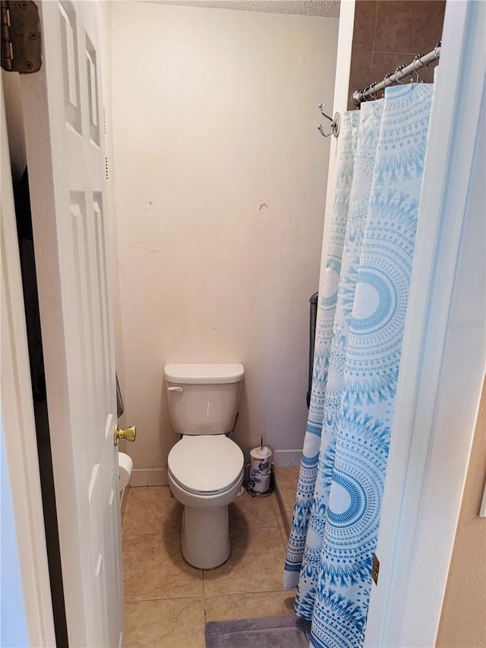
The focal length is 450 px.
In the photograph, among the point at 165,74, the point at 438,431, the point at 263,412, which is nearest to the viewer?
the point at 438,431

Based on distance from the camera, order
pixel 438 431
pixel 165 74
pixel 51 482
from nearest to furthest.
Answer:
1. pixel 438 431
2. pixel 51 482
3. pixel 165 74

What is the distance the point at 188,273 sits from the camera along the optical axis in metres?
2.25

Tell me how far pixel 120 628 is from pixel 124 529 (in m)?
0.88

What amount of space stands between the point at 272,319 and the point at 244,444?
743 mm

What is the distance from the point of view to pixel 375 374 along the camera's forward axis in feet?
3.95

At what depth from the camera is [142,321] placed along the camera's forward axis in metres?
2.29

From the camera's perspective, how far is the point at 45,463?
2.62 feet

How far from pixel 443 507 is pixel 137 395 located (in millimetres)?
1932

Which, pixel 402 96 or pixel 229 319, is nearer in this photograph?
pixel 402 96

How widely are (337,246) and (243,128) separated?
0.98 m

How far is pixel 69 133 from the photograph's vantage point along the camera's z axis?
29.2 inches

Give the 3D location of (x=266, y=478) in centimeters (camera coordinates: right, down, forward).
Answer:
(13, 85, 246)

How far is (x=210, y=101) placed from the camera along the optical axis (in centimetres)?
207

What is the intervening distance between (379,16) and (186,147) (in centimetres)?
97

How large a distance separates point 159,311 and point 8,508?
1.73 metres

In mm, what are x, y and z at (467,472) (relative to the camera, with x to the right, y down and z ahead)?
(325, 215, 647)

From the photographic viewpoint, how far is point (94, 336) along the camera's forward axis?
38.4 inches

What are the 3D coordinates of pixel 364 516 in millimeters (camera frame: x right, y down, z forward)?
(344, 548, 1270)

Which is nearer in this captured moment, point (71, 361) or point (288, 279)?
point (71, 361)

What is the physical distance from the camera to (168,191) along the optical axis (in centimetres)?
214

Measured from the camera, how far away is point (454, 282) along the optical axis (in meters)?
0.59

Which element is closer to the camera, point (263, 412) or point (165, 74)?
point (165, 74)
